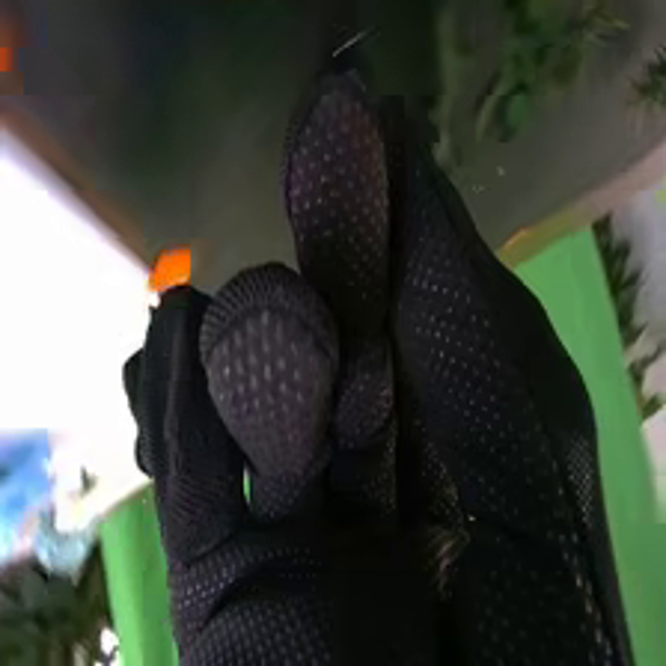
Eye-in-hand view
Find the depth of the surface at <156, 206>. Roughly is fine.
Answer:
0.11 m
What depth would a depth sensor at the camera report for the surface at <637, 468>? Roughly is fine.
Answer:
1.23 m
Depth of the surface at <608, 423> from the viewer? Roughly is fine.
Answer:
1.23 m
